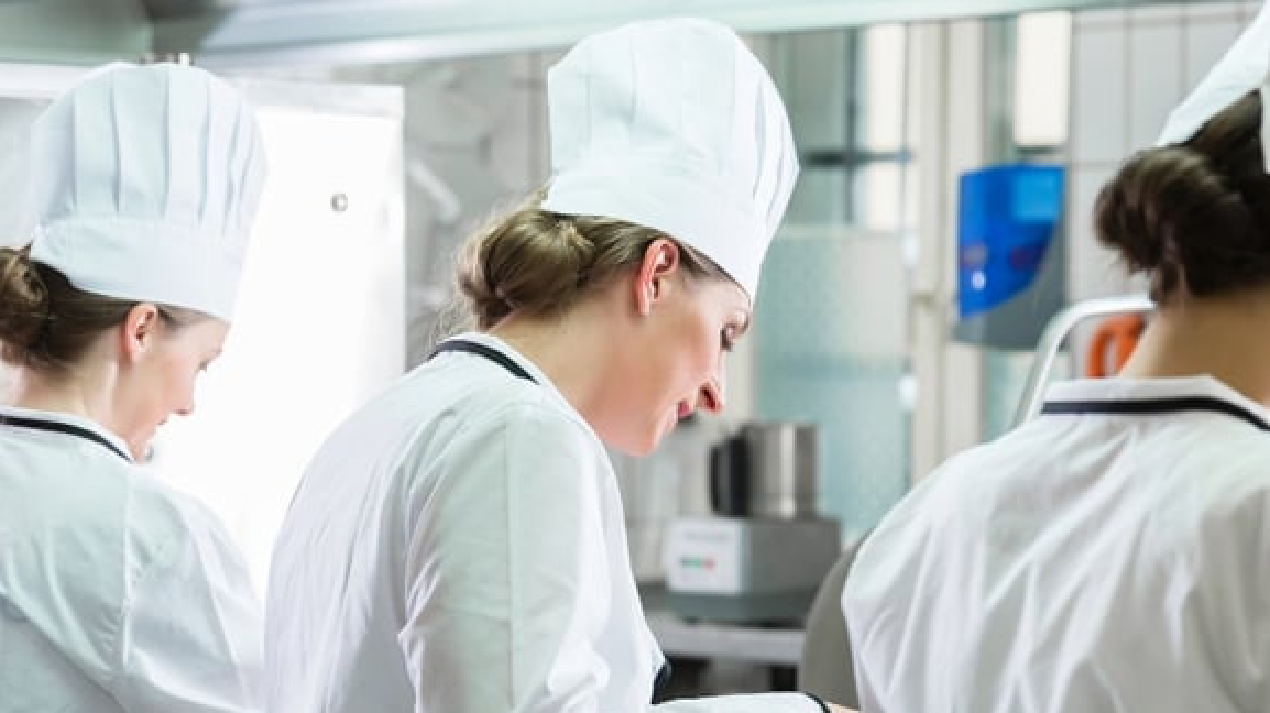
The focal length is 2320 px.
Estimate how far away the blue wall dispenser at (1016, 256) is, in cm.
490.2
